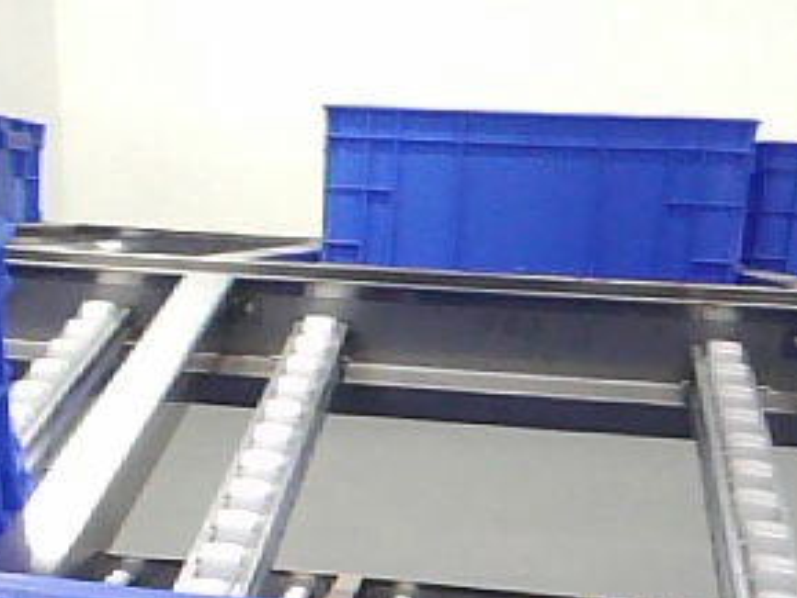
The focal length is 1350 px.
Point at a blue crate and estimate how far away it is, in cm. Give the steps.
Pixel: (508, 194)
Opposite edges: (327, 187), (746, 201)
Apparent size = √((746 − 327)² + (201 − 187)²) = 419 px
Physical size ≈ 36.6 cm
Distance from the camera = focal length × physical size ÷ apparent size = 1350 × 36.6 ÷ 419 = 117.9 cm
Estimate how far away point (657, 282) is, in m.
0.946
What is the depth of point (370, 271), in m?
0.967
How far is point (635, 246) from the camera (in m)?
1.198
